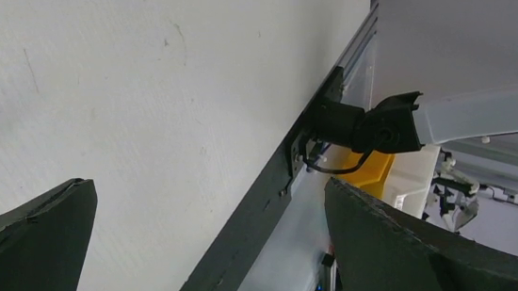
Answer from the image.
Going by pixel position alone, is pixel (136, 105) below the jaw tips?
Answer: no
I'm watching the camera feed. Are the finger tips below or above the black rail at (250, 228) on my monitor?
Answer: above
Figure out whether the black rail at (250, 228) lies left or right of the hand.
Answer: right
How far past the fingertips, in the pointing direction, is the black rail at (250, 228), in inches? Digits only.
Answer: 6.4
